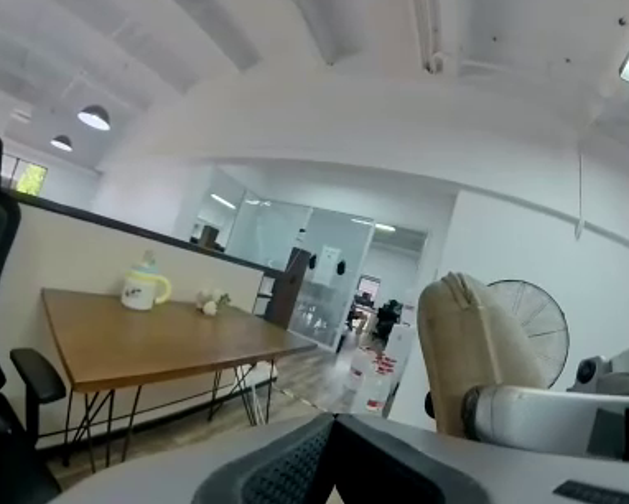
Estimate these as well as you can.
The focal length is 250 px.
- point column 244, row 107 observed depth (feet): 10.2
- point column 125, row 168 observed depth (feet): 14.2
- point column 484, row 129 observed depth (feet): 6.0
- point column 147, row 427 observed depth (feet): 3.1
- point column 392, row 78 observed depth (feet): 7.7
- point column 145, row 333 observed depth (feet): 2.1
- point column 116, row 300 distance to camera (feet): 2.6
- estimated 3D distance, point column 147, row 427 to point column 125, row 168 (feet): 16.8
